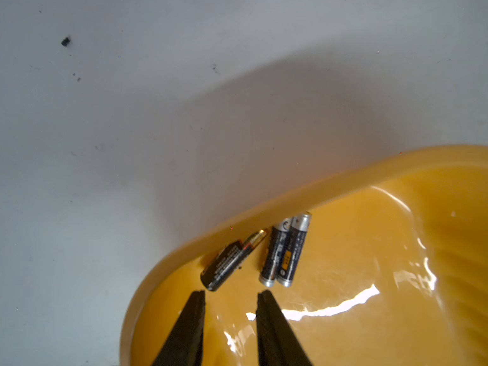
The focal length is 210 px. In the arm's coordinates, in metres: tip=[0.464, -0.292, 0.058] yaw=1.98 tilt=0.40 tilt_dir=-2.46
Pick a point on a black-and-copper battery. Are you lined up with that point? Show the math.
Black-and-copper battery: pixel (231, 257)
Where the gripper would land: (238, 265)
Gap right in the image ≈ -0.004 m
Gap up in the image ≈ 0.004 m
Image right, in the arm's axes = (cos(yaw), sin(yaw)) = (cos(1.98), sin(1.98)) = (-0.398, 0.917)
Image up, in the arm's axes = (-sin(yaw), cos(yaw)) = (-0.917, -0.398)
Move = gap right · image right + gap up · image up = -0.004 · (-0.398, 0.917) + 0.004 · (-0.917, -0.398) = (-0.002, -0.005) m
Target = tip + move = (0.464, -0.292) + (-0.002, -0.005) = (0.462, -0.297) m
Distance to move = √((-0.002)² + (-0.005)²) = 0.005 m
Lined up (within 0.02 m)? 0.005 < 0.02, so yes
